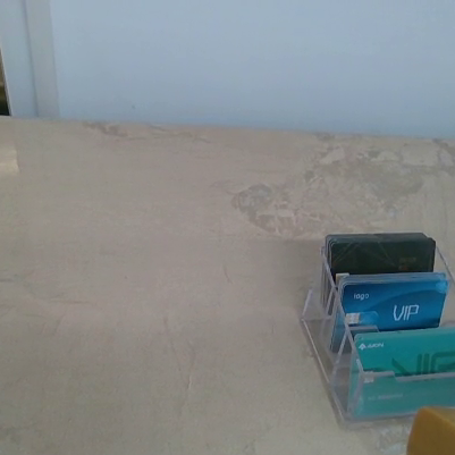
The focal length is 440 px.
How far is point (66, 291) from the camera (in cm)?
36.0
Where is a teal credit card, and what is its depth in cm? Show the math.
Position in the image: (409, 356)
Edges: (404, 331), (410, 412)
Size in pixels = sqrt((410 - 404)**2 + (412 - 331)**2) = 81 px
Real size ~ 5.9 cm
Depth = focal length * real size / size in pixels = 440 * 5.9 / 81 = 32.0 cm
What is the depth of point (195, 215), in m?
0.44
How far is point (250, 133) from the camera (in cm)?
55.6
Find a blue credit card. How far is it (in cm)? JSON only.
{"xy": [404, 300], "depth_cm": 32.3}
